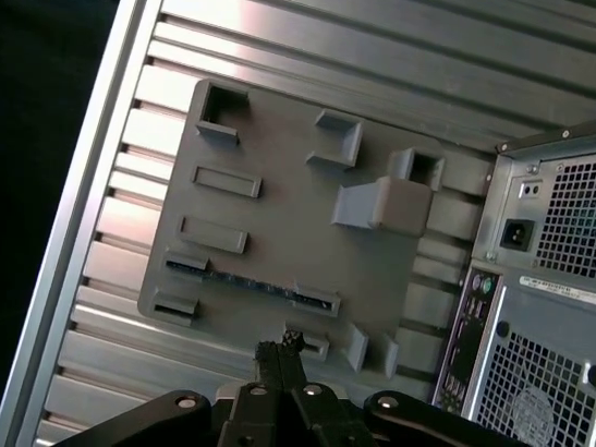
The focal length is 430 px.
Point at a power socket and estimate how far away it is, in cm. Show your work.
Location: (517, 233)
Edges: (514, 248), (520, 219)
Apparent span = √((520 - 514)² + (248 - 219)²) = 30 px
Actual span ≈ 2.3 cm
Depth = focal length · actual span / apparent span = 430 · 2.3 / 30 = 33.0 cm
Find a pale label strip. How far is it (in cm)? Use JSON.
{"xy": [558, 290], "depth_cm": 25.7}
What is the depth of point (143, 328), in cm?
36.8
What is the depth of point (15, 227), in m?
1.20
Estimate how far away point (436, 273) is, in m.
0.37
